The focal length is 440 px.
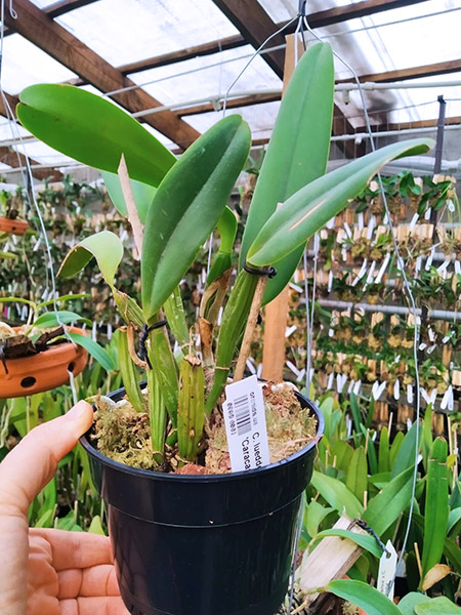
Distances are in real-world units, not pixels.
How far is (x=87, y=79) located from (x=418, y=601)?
2806 mm

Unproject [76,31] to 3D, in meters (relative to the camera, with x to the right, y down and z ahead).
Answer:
(-0.83, -1.49, 2.35)

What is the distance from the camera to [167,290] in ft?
1.00

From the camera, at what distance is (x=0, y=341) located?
0.82m

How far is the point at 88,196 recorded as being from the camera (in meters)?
2.88

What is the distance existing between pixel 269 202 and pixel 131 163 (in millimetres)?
117

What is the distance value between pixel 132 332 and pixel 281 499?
0.56 ft

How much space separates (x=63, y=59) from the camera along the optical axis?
2406 millimetres

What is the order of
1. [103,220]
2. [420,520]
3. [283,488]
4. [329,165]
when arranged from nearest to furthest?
[283,488] → [420,520] → [329,165] → [103,220]

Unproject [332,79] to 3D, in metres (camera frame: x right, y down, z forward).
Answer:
(0.09, -0.19, 0.37)

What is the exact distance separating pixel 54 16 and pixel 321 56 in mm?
2536

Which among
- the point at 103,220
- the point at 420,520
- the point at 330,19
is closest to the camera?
the point at 420,520

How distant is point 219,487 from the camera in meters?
0.29

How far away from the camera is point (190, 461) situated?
0.34 metres

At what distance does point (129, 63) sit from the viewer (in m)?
2.51

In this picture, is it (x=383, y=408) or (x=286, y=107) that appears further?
(x=383, y=408)

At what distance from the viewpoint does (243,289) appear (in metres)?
0.34

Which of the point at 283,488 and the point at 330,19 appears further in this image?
the point at 330,19

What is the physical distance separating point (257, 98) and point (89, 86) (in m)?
1.11

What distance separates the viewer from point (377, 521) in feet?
2.15

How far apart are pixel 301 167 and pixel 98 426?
0.28 metres

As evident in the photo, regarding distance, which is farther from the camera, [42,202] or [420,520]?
[42,202]

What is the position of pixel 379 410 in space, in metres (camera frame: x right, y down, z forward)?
(0.72, 0.50, 2.10)
